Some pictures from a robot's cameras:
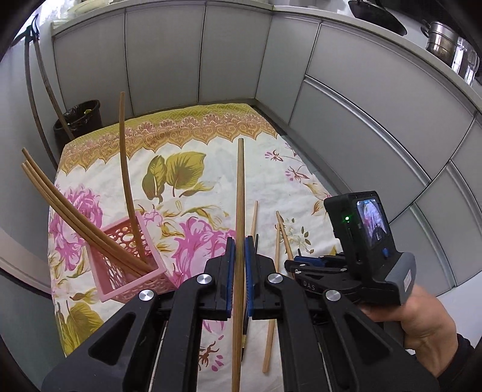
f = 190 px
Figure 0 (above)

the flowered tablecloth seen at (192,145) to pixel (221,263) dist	35.8 cm
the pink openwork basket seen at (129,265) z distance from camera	17.0 cm
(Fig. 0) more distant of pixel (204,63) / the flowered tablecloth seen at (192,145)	pixel (204,63)
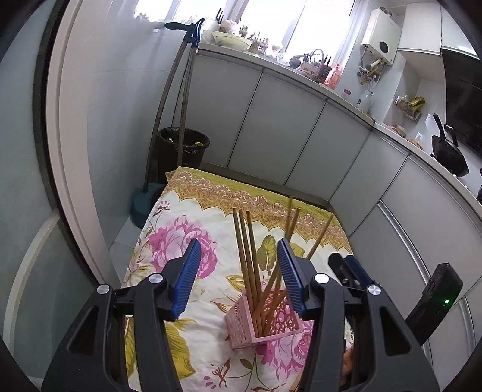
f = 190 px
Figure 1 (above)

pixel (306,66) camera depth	117.9 cm
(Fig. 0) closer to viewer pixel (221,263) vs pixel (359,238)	pixel (221,263)
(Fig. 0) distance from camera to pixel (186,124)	43.8 cm
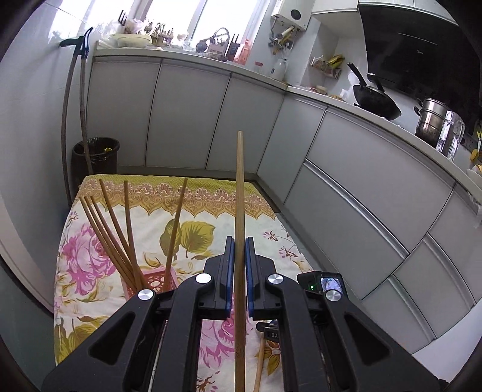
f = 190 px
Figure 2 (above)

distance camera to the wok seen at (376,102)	68.7 cm
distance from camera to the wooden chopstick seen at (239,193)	15.0 cm
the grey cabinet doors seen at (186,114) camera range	93.8 cm
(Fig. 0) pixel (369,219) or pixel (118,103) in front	pixel (369,219)
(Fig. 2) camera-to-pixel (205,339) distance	23.2 cm
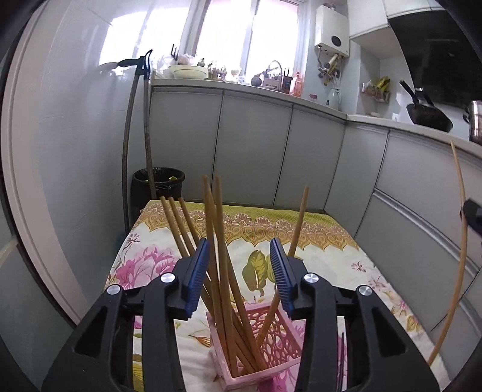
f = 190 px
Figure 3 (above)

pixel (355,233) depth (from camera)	90.8 cm
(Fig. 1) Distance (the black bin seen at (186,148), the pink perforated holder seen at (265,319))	70.1 cm
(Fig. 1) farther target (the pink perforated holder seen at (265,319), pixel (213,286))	pixel (213,286)
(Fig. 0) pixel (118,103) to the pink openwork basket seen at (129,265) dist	97.4 cm
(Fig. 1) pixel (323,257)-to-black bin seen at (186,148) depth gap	28.7 cm
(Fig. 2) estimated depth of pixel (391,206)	54.2 cm
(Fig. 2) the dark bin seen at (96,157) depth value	58.9 cm
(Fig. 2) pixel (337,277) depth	22.9 cm
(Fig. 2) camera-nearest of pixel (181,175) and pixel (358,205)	pixel (358,205)
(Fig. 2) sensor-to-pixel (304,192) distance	97.9 cm
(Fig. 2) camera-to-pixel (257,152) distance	129.1 cm
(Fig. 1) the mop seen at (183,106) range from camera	53.9 cm
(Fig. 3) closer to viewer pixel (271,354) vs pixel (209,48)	pixel (271,354)
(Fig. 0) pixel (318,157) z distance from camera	85.2 cm
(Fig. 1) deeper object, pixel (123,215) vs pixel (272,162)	pixel (272,162)
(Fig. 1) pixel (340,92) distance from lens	126.6 cm
